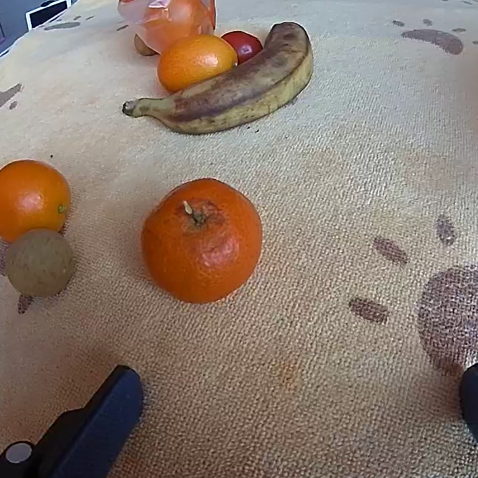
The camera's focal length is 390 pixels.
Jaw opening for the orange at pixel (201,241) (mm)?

39 millimeters

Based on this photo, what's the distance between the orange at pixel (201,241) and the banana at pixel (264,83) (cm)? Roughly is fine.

10 centimeters

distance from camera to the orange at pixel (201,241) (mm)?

110 millimeters

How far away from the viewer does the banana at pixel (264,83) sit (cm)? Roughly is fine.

17 centimeters

